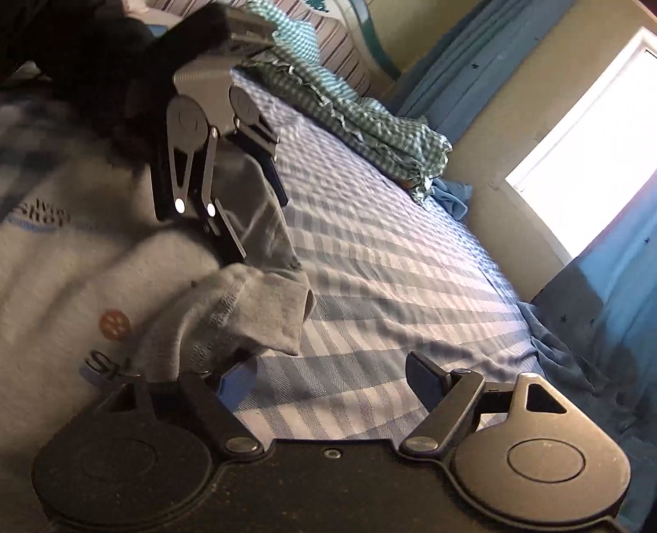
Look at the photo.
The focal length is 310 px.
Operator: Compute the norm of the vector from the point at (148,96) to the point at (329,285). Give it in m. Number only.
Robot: 0.222
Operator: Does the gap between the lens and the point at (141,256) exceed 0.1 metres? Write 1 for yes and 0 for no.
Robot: 1
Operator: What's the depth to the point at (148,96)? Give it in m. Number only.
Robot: 0.155
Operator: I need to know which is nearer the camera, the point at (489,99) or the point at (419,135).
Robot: point at (419,135)
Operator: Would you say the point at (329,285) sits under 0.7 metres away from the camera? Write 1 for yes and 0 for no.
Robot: 1
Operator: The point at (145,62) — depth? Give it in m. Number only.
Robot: 0.135
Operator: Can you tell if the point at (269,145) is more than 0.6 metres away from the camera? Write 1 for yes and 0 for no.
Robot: 0
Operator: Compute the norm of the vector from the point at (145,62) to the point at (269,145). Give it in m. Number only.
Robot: 0.138
